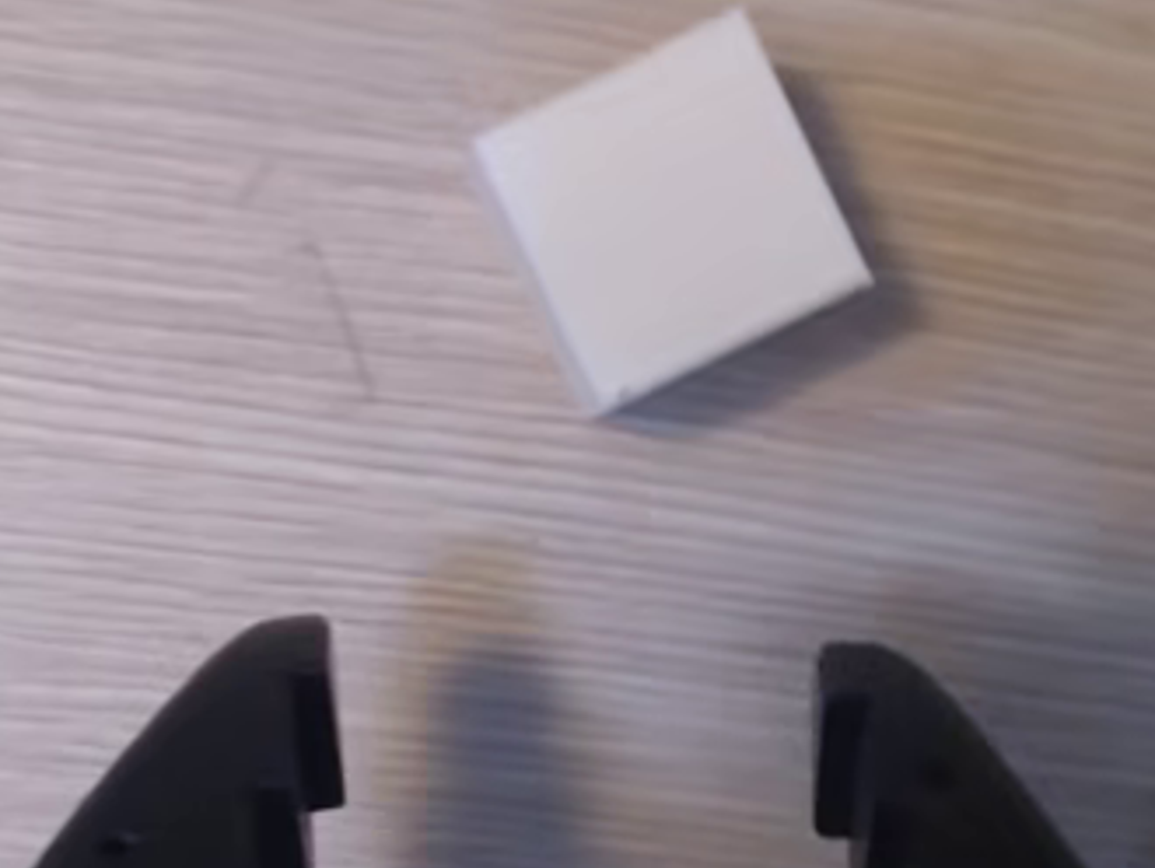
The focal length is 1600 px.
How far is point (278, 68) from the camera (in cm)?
14.9
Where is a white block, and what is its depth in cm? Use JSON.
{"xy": [663, 194], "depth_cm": 13.7}
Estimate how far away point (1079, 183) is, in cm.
15.4
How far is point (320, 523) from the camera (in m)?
0.150
